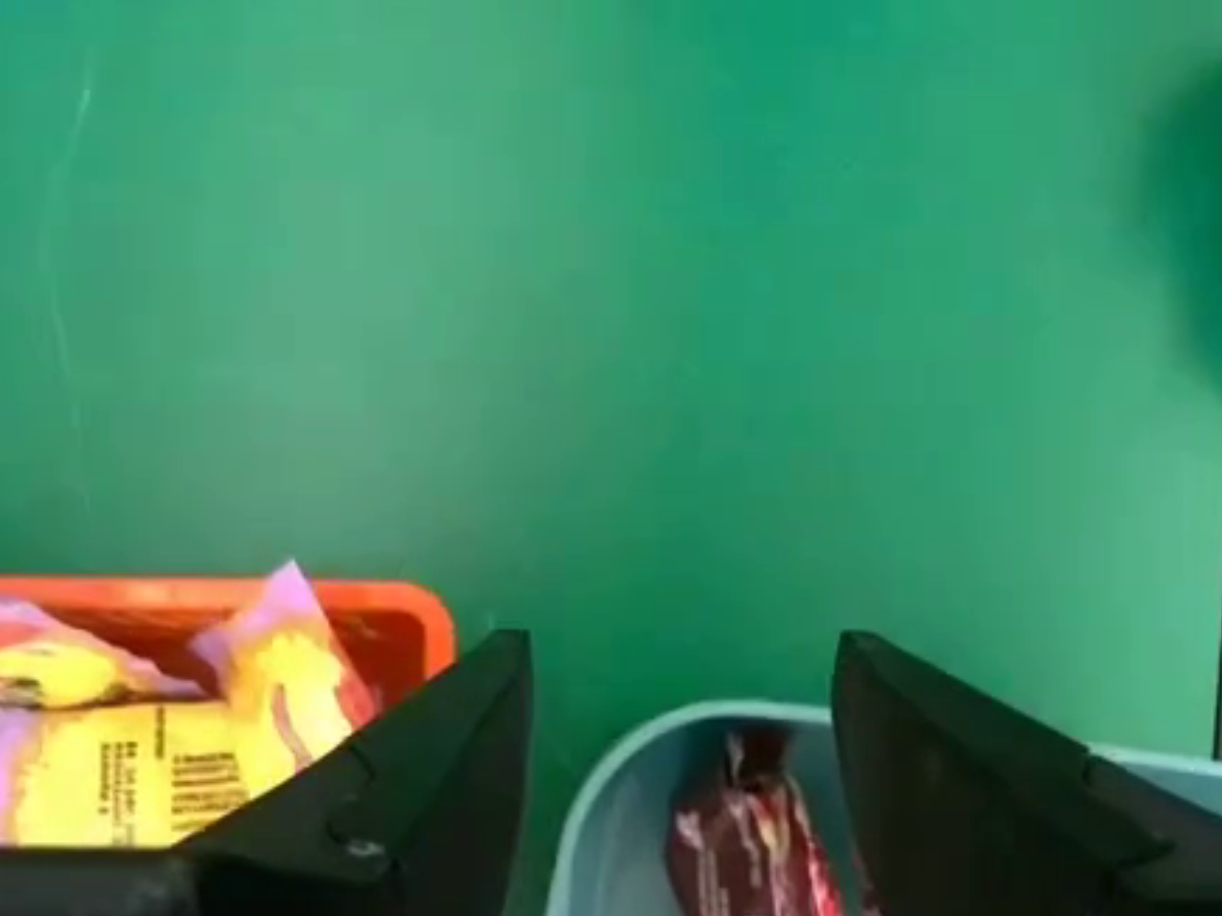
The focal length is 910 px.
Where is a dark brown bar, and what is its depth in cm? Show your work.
Location: (757, 872)
Opposite edges: (681, 904), (828, 858)
Size in the image = √((828 − 681)² + (904 − 858)²) = 154 px
True size ≈ 3.2 cm
Depth = focal length × true size ÷ size in the image = 910 × 3.2 ÷ 154 = 18.9 cm
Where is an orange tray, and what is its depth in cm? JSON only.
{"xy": [88, 602], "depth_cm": 14.7}
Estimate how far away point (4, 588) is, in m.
0.137
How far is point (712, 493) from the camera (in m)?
0.219
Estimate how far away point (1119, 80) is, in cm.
23.6
